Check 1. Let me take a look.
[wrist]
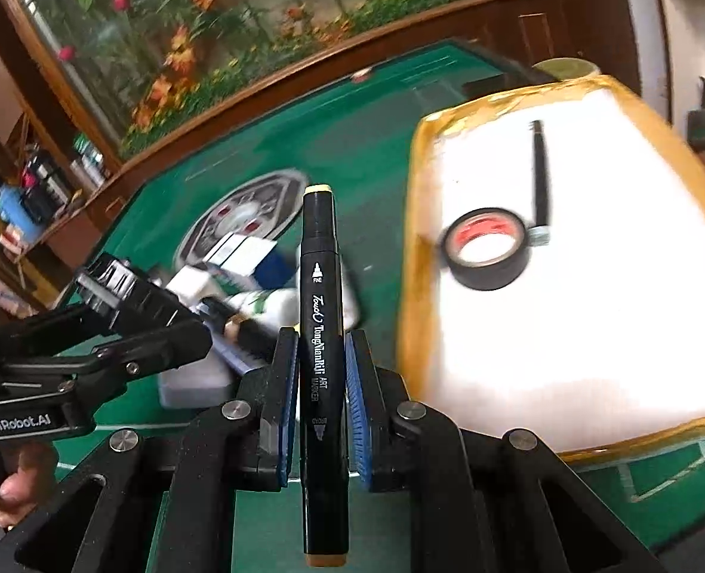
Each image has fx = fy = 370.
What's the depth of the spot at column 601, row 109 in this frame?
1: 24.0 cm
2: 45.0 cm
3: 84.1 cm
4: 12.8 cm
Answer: 1
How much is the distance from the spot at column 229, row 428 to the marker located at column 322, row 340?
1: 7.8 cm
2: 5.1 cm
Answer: 2
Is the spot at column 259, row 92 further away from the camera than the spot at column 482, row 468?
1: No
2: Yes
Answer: 2
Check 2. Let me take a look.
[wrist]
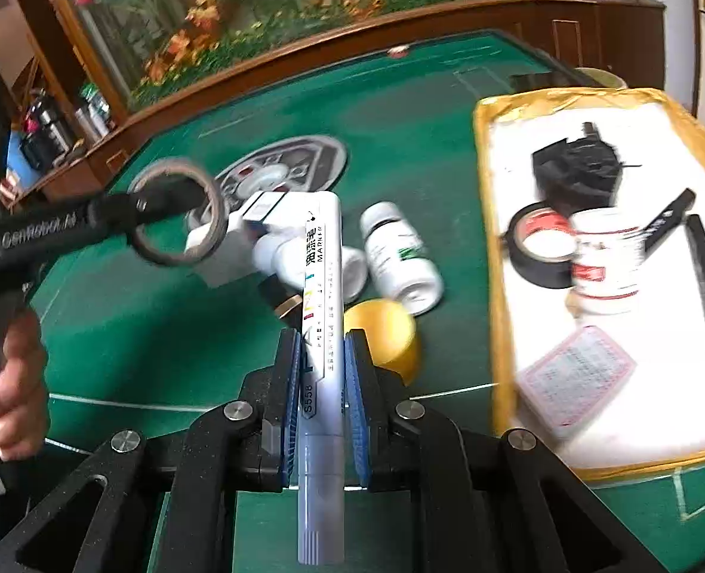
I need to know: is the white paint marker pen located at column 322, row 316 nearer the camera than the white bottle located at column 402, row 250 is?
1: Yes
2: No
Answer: 1
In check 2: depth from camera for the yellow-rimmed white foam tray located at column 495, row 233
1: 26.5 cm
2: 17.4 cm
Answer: 2
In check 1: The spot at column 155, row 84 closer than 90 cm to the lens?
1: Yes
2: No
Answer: 2
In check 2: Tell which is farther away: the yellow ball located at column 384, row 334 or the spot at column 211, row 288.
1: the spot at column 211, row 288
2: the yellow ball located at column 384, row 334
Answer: 1
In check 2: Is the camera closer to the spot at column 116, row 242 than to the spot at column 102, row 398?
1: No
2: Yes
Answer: 1
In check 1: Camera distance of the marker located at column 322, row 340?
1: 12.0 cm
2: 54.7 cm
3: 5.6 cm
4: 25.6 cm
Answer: 1
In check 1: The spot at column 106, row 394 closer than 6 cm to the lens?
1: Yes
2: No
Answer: 2
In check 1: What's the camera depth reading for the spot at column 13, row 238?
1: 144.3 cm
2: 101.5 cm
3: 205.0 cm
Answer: 1
